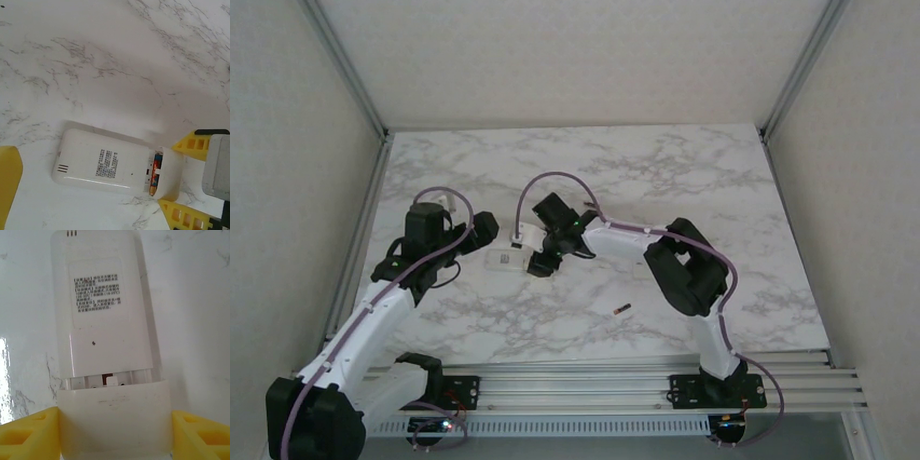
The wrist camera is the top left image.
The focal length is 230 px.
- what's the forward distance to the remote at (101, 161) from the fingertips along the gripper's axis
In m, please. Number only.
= 0.093
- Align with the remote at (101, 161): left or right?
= left
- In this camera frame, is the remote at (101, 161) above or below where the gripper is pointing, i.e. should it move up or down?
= down
